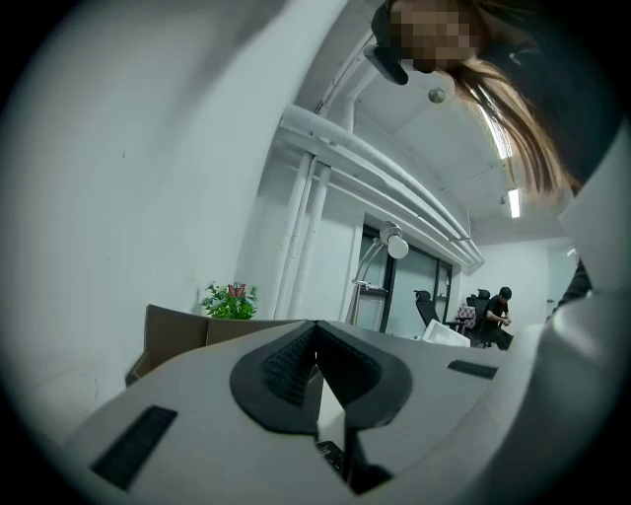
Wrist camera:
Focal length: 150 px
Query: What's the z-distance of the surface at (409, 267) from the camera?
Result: It's roughly 7.8 ft from the lens.
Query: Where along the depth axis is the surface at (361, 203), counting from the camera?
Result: That's 5.3 ft.
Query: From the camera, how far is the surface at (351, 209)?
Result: That's 5.1 ft.
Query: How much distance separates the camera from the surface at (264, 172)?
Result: Estimated at 4.0 ft.
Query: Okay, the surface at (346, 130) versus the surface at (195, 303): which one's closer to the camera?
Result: Looks like the surface at (195, 303).
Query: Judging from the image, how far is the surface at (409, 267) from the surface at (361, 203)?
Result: It's about 5.3 ft.
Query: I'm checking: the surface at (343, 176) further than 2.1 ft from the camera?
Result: Yes
